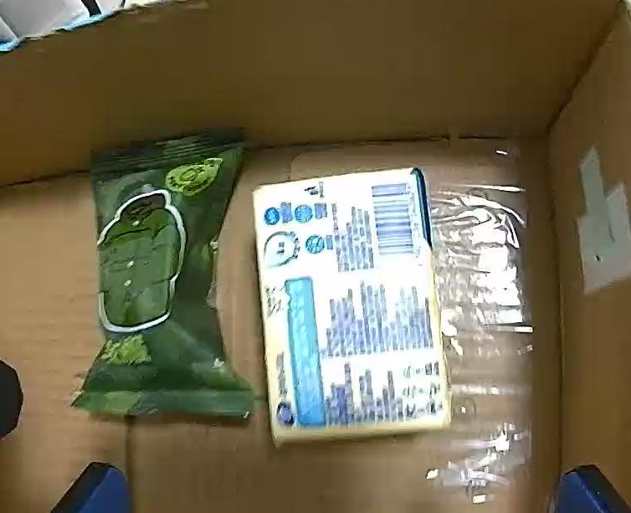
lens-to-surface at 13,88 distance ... 17.5 centimeters
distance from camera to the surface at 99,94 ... 18.9 centimeters
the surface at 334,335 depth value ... 17.1 centimeters
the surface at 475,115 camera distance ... 20.7 centimeters
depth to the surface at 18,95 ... 18.1 centimeters
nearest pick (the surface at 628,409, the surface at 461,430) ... the surface at 628,409
